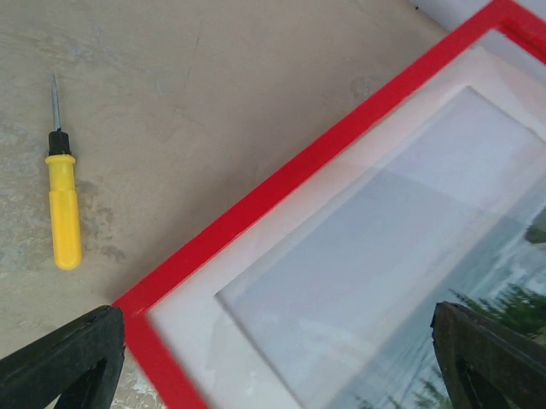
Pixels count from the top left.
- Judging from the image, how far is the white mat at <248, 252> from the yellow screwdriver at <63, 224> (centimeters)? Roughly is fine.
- Close to 14 centimeters.
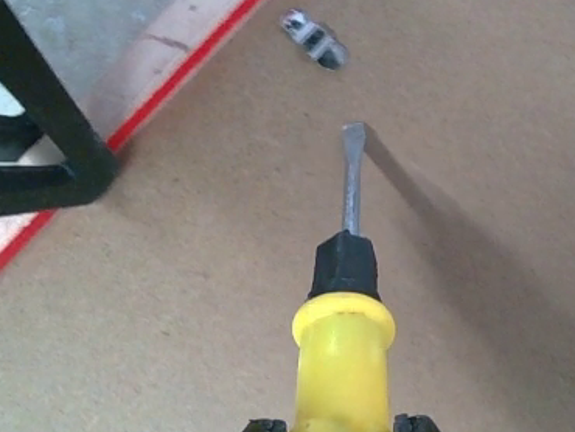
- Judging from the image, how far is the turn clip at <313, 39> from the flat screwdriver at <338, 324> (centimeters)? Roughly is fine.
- Close to 9 centimeters.
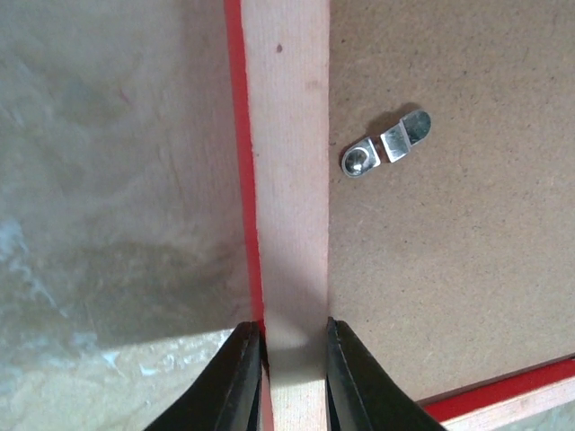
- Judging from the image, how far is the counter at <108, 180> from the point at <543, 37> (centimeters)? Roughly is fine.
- Close to 12 centimeters.
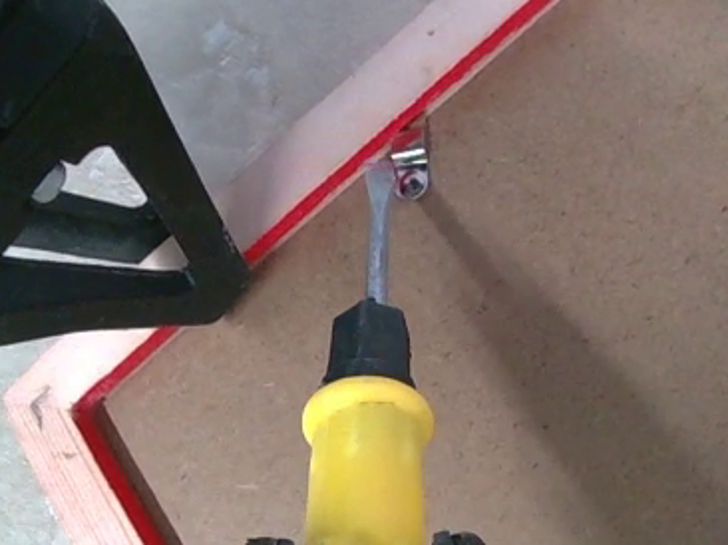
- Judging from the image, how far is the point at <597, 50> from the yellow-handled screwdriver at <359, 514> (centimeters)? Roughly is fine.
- Close to 12 centimeters.
